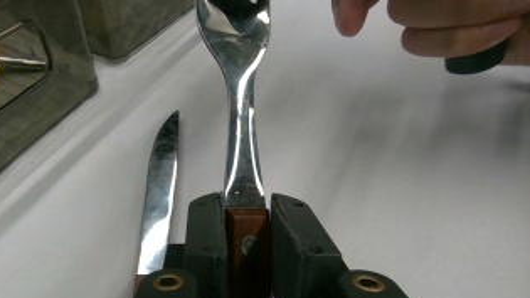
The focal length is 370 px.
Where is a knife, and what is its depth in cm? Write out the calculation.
Location: (159, 197)
Edge pixels: (145, 192), (173, 195)
Size in pixels = √((173 − 145)² + (195 − 192)²) = 28 px
Actual size ≈ 1.5 cm
Distance from the camera = focal length × actual size ÷ size in pixels = 370 × 1.5 ÷ 28 = 19.8 cm
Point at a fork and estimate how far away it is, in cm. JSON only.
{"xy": [238, 108], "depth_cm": 11.8}
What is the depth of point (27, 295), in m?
0.159
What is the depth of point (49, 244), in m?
0.174
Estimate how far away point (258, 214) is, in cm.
9.7
